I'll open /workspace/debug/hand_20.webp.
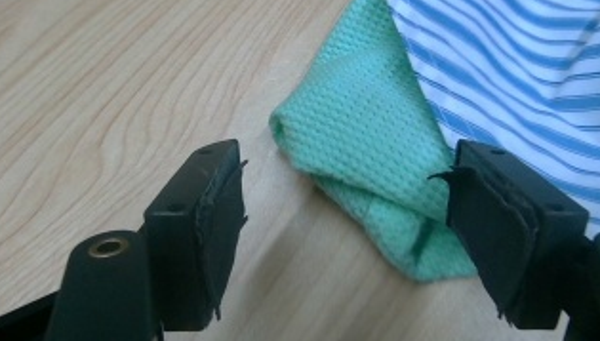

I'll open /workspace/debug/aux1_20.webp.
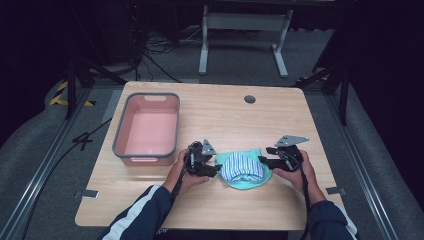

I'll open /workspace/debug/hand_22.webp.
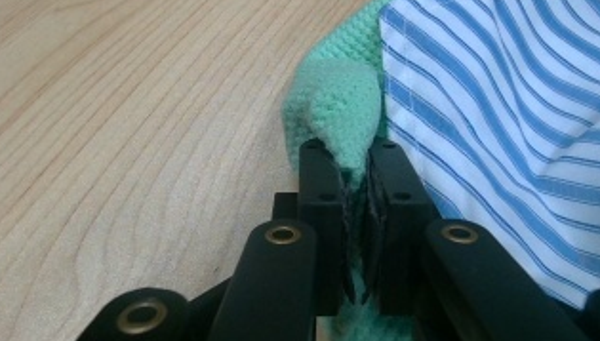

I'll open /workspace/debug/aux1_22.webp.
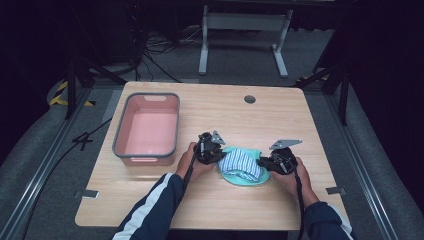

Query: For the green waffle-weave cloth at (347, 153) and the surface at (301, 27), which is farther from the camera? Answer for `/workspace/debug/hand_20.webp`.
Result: the surface at (301, 27)
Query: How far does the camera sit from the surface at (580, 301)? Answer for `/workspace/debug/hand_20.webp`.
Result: 0.067 meters
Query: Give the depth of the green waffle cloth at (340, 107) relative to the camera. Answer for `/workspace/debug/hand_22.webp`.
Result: 0.100 meters
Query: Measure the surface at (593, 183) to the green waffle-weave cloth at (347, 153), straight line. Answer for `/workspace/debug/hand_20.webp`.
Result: 0.065 meters
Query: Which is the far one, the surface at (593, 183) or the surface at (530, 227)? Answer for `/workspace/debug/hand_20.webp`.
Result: the surface at (593, 183)
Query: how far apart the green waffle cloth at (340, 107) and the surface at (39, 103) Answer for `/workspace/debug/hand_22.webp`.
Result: 0.099 meters
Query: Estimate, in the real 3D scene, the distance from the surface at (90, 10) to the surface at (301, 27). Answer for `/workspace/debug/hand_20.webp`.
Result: 0.086 meters
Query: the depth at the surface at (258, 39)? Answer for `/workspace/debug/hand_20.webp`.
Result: 0.157 meters
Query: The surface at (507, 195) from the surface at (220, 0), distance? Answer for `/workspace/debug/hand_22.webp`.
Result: 0.117 meters
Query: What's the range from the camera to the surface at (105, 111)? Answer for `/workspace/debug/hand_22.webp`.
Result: 0.133 meters
